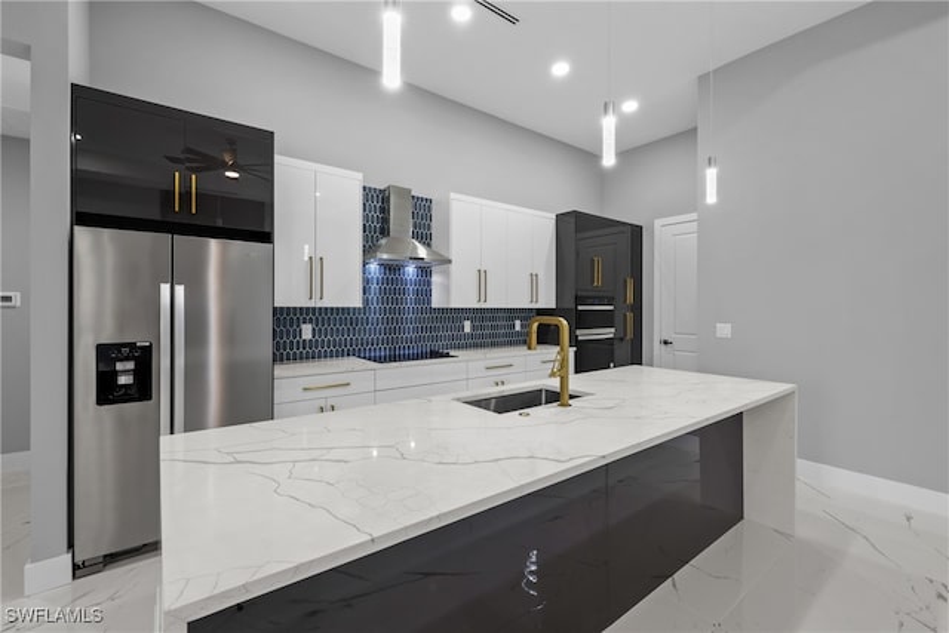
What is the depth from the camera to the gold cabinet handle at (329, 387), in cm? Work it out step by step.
Edge pixels: (301, 389), (350, 384)
Physical size parallel to the image plane ≈ 31.9 cm
Apparent size = √((350 − 301)² + (389 − 384)²) = 49 px
Focal length ≈ 440 px
Depth = focal length × physical size / apparent size = 440 × 31.9 / 49 = 286.4 cm
